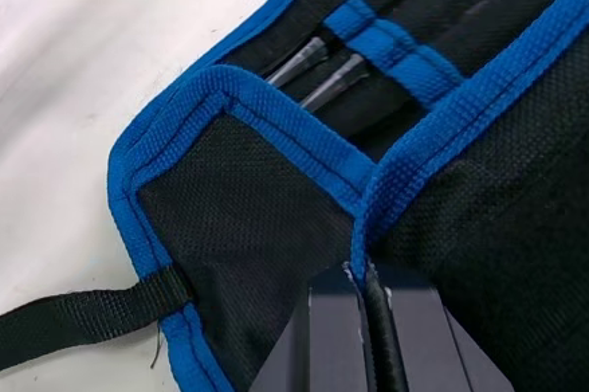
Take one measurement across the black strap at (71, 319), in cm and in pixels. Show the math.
Physical size ≈ 1.4 cm
Endpoints: (64, 294), (79, 344)
Size in pixels = √((79 − 64)² + (344 − 294)²) = 52 px
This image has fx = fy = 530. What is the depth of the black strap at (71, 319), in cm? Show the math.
Distance = focal length × physical size ÷ size in pixels = 530 × 1.4 ÷ 52 = 14.3 cm
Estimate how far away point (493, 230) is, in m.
0.094
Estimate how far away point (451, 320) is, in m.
0.072
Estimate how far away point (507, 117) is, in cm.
10.1
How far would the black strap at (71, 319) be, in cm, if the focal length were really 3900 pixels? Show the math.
Distance = focal length × physical size ÷ size in pixels = 3900 × 1.4 ÷ 52 = 105.0 cm
